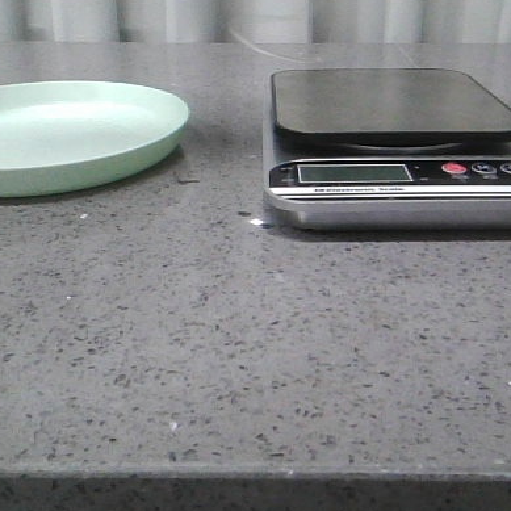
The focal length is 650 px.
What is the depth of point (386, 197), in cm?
29.9
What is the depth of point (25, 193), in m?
0.333
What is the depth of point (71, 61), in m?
0.773
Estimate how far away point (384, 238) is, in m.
0.300
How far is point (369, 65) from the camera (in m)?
0.829
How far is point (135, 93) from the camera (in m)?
0.478
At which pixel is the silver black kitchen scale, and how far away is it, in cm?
(380, 138), 33.1 cm
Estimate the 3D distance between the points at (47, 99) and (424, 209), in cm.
32.1
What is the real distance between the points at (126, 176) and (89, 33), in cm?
47.1
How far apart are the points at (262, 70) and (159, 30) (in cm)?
14.2
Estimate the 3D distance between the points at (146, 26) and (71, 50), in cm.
10.3
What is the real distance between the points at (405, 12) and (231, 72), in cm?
24.2
